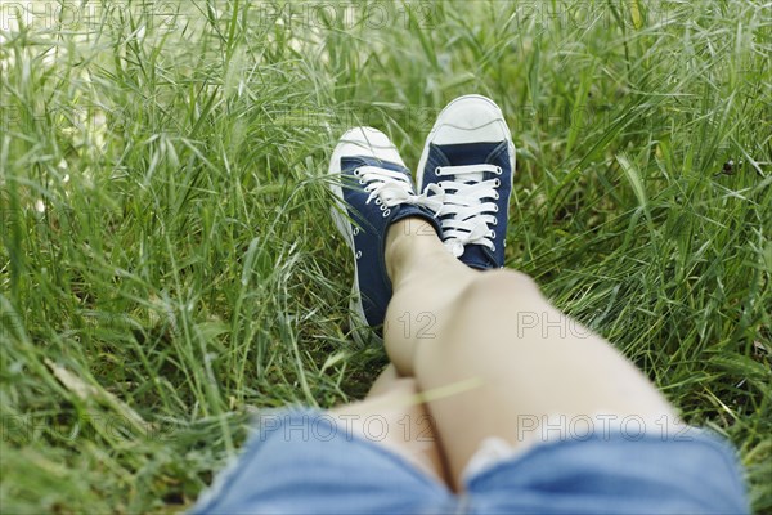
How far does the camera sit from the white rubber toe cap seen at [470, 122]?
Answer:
about 1.69m
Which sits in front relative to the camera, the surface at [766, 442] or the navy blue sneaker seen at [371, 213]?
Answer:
the surface at [766, 442]
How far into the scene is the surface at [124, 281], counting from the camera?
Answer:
about 1.37m
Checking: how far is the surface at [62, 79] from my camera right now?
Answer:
about 1.38m
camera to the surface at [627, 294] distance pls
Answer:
about 1.48m
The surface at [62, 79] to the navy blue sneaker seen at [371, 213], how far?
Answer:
about 0.38m
